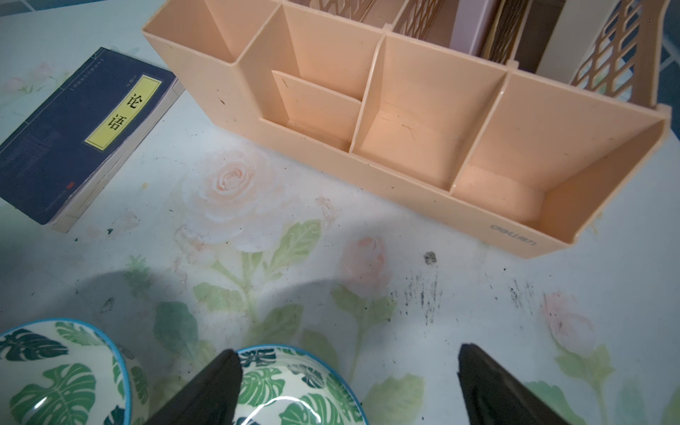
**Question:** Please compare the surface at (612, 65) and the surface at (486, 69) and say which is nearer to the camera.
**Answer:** The surface at (486, 69)

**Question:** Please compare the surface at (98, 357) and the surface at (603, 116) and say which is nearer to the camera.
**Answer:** The surface at (603, 116)

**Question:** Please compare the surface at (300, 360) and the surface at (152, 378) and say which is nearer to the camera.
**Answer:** The surface at (300, 360)

